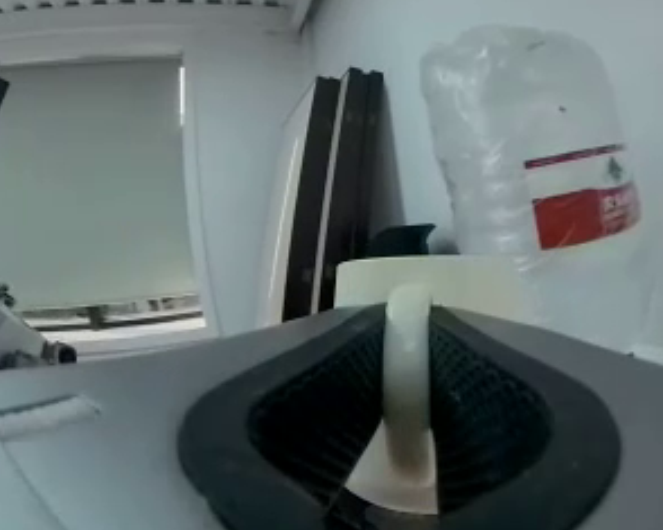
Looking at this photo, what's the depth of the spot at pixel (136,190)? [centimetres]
249.2 cm.
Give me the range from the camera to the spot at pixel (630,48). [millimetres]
383 mm.
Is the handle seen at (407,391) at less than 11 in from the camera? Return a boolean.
True
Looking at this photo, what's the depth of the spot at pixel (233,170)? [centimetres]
247.2 cm.
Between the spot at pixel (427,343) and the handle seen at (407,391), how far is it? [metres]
0.018 m.
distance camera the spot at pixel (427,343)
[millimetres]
113 mm.
